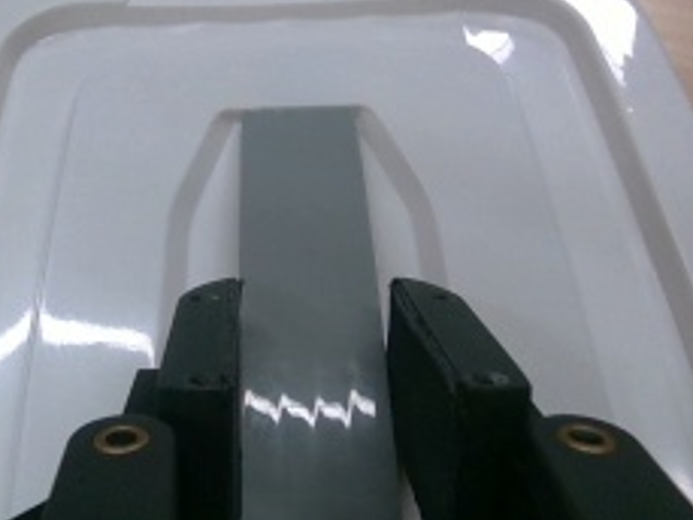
- The spot at (579, 92) closer than 10 inches to the lens?
- Yep
- The spot at (667, 43) closer than 20 inches to the lens?
- Yep
- The spot at (555, 216) closer than 4 inches to the lens?
- Nope
- The spot at (576, 391) closer than 7 inches to the lens?
- Yep
- The spot at (461, 149) closer than 10 inches to the lens?
- Yep
- The spot at (83, 104) closer than 7.7 inches to the lens?
- Yep
- Measure how far the spot at (83, 104) and the spot at (579, 92) are from each other. Roughly is fine.
- Roughly 5 inches
- How far is the spot at (301, 58) from me, looking through this camera? Roughly is fine.
- Roughly 6 inches
